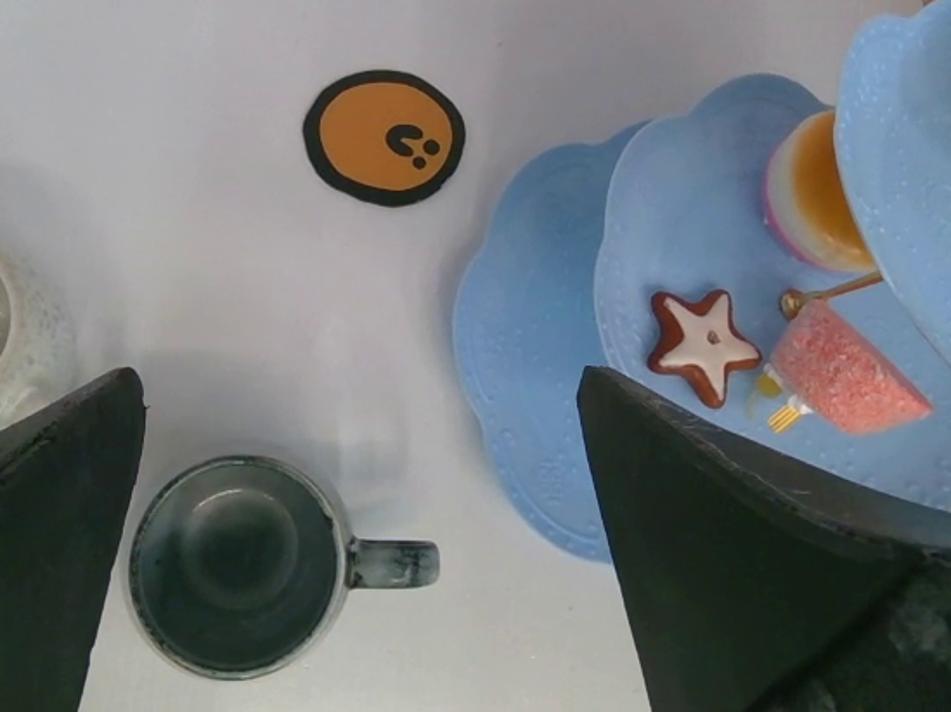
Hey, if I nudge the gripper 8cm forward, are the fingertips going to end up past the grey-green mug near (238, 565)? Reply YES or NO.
YES
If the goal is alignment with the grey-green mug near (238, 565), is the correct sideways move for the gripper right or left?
left
